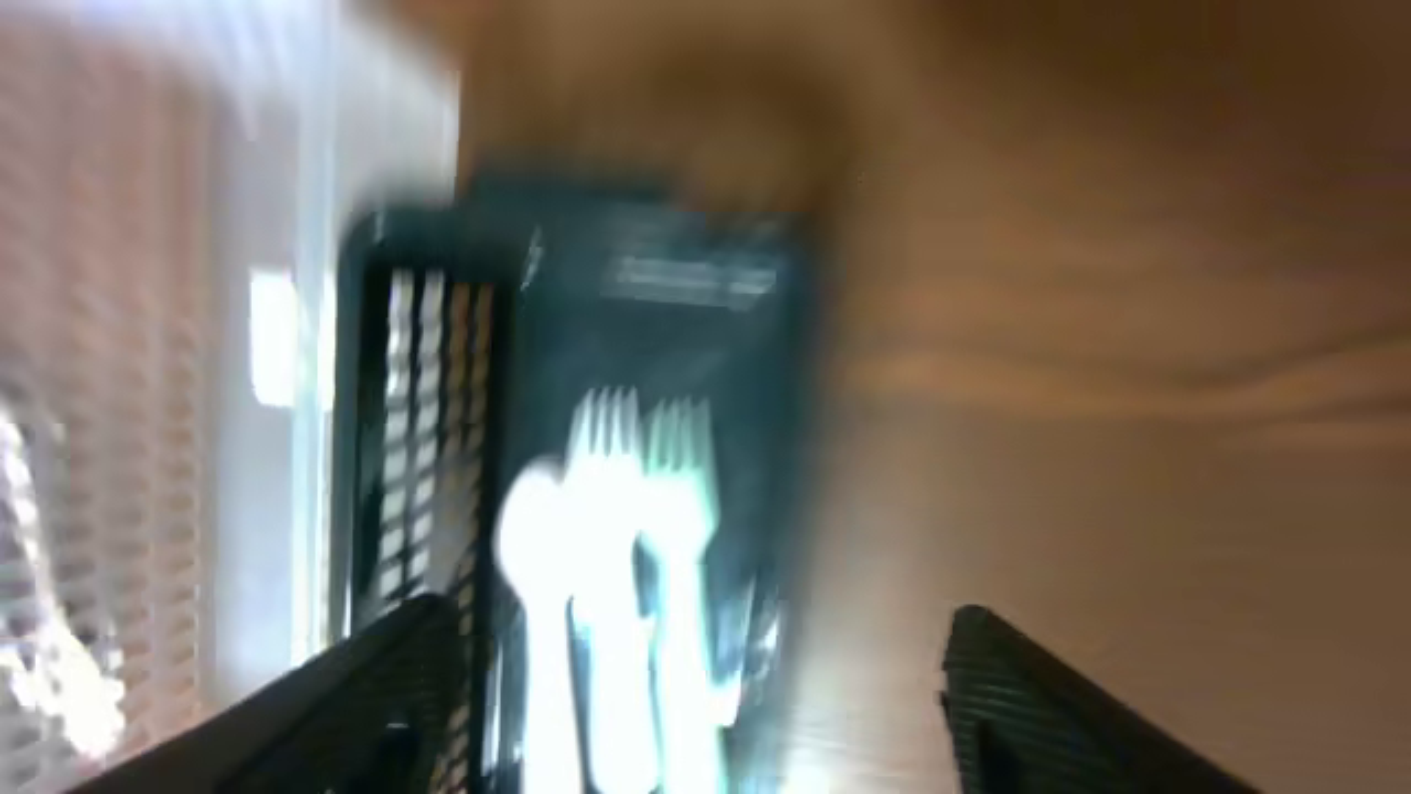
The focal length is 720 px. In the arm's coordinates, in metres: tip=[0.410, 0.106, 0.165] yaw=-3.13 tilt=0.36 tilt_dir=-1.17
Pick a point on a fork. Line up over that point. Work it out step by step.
Fork: at (677, 530)
Going straight down, the gripper lands at: (768, 445)
Offset right in the image ≈ -0.033 m
Offset up in the image ≈ -0.034 m
Image right, in the arm's axes = (cos(yaw), sin(yaw)) = (cos(-3.13), sin(-3.13)) = (-1.000, -0.012)
Image up, in the arm's axes = (-sin(yaw), cos(yaw)) = (0.012, -1.000)
Move = offset right × image right + offset up × image up = -0.033 × (-1.000, -0.012) + (-0.034) × (0.012, -1.000) = (0.033, 0.034) m
Target = tip + move = (0.410, 0.106) + (0.033, 0.034) = (0.443, 0.140) m
Length of the move = √(0.033² + 0.034²) = 0.047 m
Lined up already (within 0.02 m)? 0.047 ≥ 0.02, so no
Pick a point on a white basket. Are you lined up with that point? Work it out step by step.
White basket: at (212, 122)
Going straight down, the gripper lands at: (768, 445)
Offset right in the image ≈ -0.228 m
Offset up in the image ≈ 0.127 m
Image right, in the arm's axes = (cos(yaw), sin(yaw)) = (cos(-3.13), sin(-3.13)) = (-1.000, -0.012)
Image up, in the arm's axes = (-sin(yaw), cos(yaw)) = (0.012, -1.000)
Move = offset right × image right + offset up × image up = -0.228 × (-1.000, -0.012) + 0.127 × (0.012, -1.000) = (0.230, -0.124) m
Target = tip + move = (0.410, 0.106) + (0.230, -0.124) = (0.640, -0.018) m
Length of the move = √(0.230² + (-0.124)²) = 0.261 m
Lined up (within 0.02 m)? 0.261 ≥ 0.02, so no
